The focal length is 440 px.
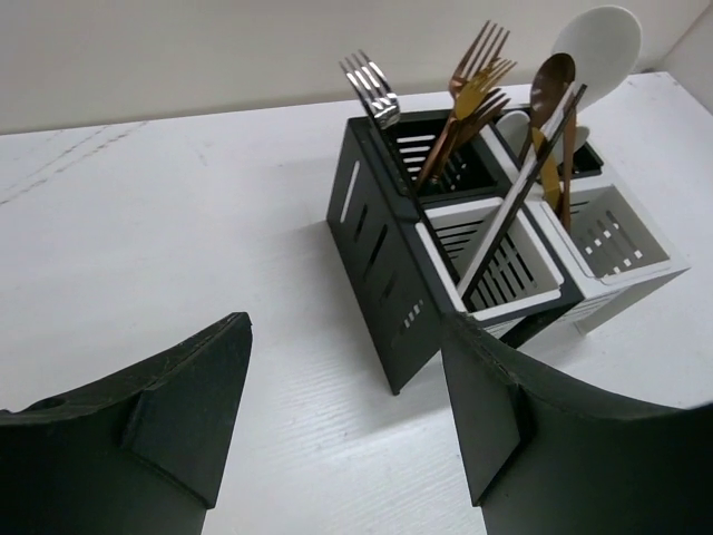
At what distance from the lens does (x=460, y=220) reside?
318 mm

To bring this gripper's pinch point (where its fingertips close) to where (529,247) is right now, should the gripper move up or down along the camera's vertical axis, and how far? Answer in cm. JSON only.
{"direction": "up", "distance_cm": 3.5}

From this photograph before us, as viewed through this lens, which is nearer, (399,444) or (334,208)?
(399,444)

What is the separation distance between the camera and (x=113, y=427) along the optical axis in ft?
0.221

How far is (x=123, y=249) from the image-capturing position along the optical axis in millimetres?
383

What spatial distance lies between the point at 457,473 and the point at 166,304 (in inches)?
10.79

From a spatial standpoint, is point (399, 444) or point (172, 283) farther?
point (172, 283)

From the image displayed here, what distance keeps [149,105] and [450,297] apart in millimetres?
384

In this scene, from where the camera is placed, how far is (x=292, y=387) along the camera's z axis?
0.352 metres

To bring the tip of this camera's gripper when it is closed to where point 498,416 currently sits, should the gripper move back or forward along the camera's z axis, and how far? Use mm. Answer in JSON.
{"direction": "back", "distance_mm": 63}

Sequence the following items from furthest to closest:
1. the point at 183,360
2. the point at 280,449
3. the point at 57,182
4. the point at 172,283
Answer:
1. the point at 57,182
2. the point at 172,283
3. the point at 280,449
4. the point at 183,360

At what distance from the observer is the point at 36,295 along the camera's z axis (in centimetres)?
34.7

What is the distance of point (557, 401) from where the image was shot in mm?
71

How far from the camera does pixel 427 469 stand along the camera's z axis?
340 millimetres

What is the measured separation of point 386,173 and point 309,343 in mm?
157

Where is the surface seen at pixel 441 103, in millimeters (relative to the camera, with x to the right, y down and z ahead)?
(109, -228, 580)

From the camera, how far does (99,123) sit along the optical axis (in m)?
0.448

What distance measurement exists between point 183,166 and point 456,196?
28.5 centimetres

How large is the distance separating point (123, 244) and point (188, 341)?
1.051 feet

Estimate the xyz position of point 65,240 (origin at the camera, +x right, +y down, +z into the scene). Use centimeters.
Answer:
(-25.7, -2.9, 37.6)

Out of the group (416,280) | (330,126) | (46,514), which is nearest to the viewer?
(46,514)

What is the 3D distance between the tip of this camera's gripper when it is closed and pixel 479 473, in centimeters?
6.6

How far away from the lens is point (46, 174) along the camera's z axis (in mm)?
405

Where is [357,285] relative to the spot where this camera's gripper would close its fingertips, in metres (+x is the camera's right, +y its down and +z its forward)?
(0.003, -0.005, 0.246)

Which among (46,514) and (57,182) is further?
(57,182)

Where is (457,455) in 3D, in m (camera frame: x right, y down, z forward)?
(0.079, 0.146, 0.350)

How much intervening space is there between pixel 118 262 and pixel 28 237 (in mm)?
78
